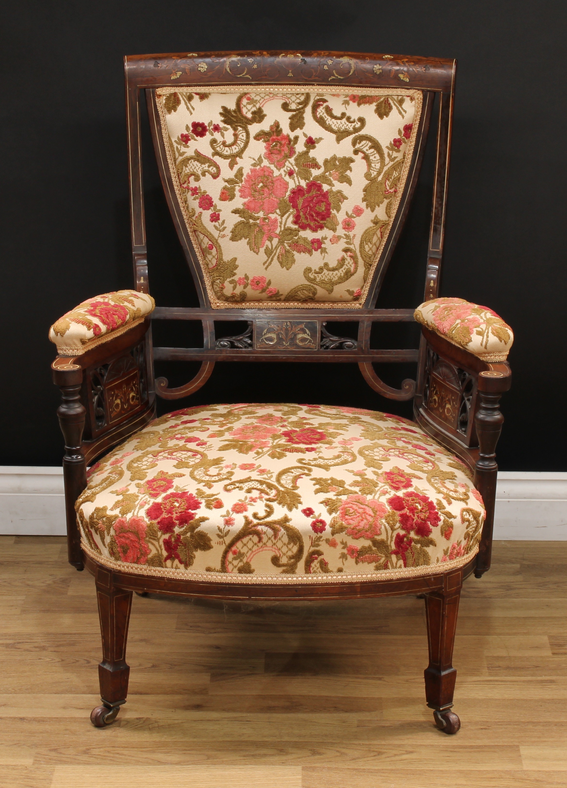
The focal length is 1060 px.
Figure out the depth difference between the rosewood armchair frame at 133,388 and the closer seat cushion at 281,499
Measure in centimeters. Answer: 30 centimetres.
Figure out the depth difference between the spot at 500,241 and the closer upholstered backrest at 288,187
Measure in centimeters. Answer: 30 centimetres.
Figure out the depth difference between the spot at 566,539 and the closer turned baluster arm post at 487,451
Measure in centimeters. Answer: 67 centimetres.
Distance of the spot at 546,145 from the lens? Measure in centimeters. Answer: 202 centimetres.
